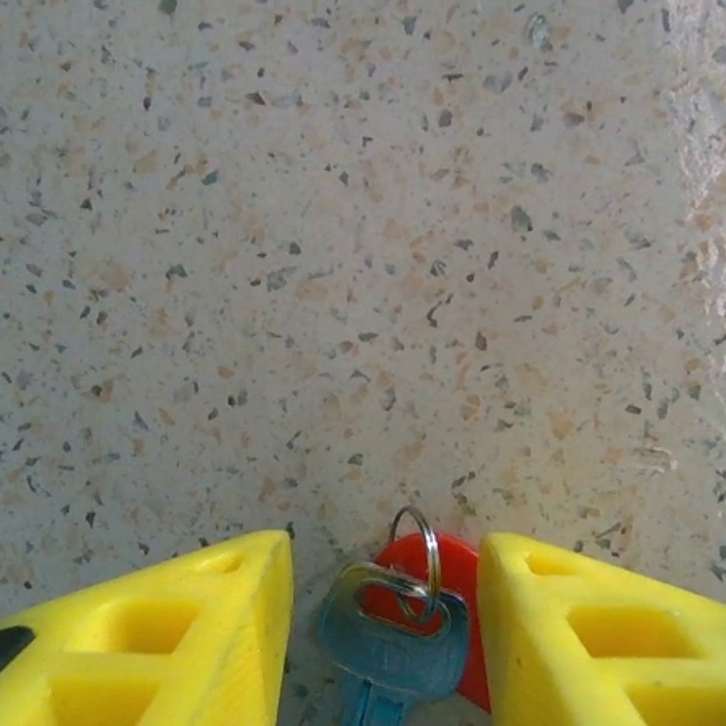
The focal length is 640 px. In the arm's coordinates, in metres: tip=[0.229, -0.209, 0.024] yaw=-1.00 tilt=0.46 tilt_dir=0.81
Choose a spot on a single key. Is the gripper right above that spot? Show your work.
Single key: pixel (389, 641)
Where the gripper would land: (394, 535)
Error right in the picture ≈ 0.000 m
Error up in the picture ≈ -0.017 m
Picture right, in the arm's axes = (cos(yaw), sin(yaw)) = (cos(-1.00), sin(-1.00)) = (0.540, -0.841)
Picture up, in the arm's axes = (-sin(yaw), cos(yaw)) = (0.841, 0.540)
Move = error right × picture right + error up × picture up = 0.000 × (0.540, -0.841) + (-0.017) × (0.841, 0.540) = (-0.014, -0.009) m
Goal = tip + move = (0.229, -0.209) + (-0.014, -0.009) = (0.215, -0.218) m
Length of the move = √((-0.014)² + (-0.009)²) = 0.017 m
Lined up (within 0.02 m)? 0.017 < 0.02, so yes
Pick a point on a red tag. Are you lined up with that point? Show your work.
Red tag: pixel (461, 569)
Where the gripper would land: (394, 535)
Error right in the picture ≈ 0.011 m
Error up in the picture ≈ -0.005 m
Picture right, in the arm's axes = (cos(yaw), sin(yaw)) = (cos(-1.00), sin(-1.00)) = (0.540, -0.841)
Picture up, in the arm's axes = (-sin(yaw), cos(yaw)) = (0.841, 0.540)
Move = error right × picture right + error up × picture up = 0.011 × (0.540, -0.841) + (-0.005) × (0.841, 0.540) = (0.002, -0.012) m
Goal = tip + move = (0.229, -0.209) + (0.002, -0.012) = (0.231, -0.221) m
Length of the move = √(0.002² + (-0.012)²) = 0.012 m
Lined up (within 0.02 m)? 0.012 < 0.02, so yes
